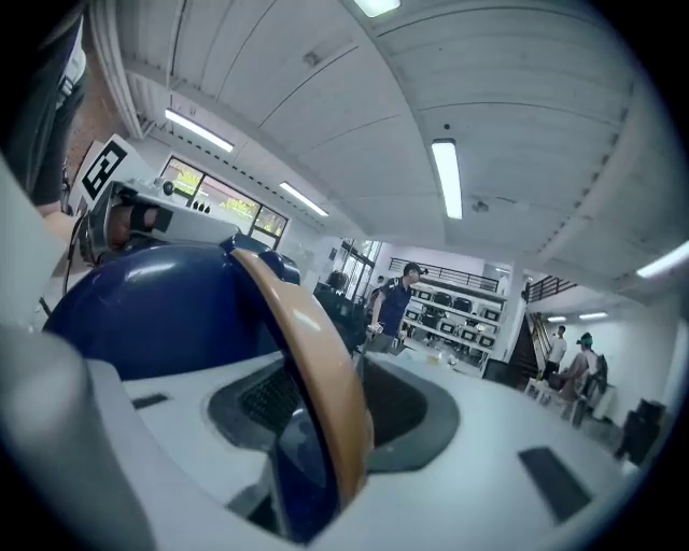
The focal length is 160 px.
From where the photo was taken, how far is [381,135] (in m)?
1.388

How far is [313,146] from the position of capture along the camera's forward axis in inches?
74.29

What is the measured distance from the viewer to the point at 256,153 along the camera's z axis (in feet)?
7.268

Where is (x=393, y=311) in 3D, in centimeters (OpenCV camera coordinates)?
(64.3, 41.7, 173.8)

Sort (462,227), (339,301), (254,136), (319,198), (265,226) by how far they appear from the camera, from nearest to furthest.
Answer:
(339,301) < (254,136) < (462,227) < (319,198) < (265,226)

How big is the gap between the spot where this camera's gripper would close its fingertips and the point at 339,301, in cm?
101.3

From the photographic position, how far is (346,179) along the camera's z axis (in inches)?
94.77

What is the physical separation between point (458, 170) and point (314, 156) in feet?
6.229

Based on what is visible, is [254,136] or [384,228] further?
[384,228]

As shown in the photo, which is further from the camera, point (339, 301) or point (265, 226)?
point (265, 226)

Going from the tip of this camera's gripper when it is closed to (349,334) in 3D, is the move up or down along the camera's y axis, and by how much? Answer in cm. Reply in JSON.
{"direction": "down", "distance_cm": 34.5}

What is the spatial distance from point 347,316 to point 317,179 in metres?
2.569

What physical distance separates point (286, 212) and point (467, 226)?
4205mm

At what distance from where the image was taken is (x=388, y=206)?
8.836 ft

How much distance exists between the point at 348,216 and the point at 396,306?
2.404 meters

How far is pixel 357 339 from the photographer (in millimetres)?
1025

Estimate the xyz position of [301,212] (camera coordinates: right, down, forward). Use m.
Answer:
(-0.988, -1.800, 4.503)

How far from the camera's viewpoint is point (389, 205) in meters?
2.647

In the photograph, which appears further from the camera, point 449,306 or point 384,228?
point 384,228

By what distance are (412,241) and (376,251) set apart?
225.8 centimetres

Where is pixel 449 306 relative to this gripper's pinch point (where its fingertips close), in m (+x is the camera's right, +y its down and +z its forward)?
(1.885, 0.474, 2.243)

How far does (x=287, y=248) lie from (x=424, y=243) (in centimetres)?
350.2

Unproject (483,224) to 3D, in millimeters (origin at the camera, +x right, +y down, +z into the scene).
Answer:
(2319, -786, 1972)

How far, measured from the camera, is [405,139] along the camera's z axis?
133.1 centimetres

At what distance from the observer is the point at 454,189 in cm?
132.5

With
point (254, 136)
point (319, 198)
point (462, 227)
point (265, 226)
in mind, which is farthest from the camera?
point (265, 226)

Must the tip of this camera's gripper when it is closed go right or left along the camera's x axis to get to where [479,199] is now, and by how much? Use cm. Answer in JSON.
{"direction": "right", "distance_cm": 188.1}
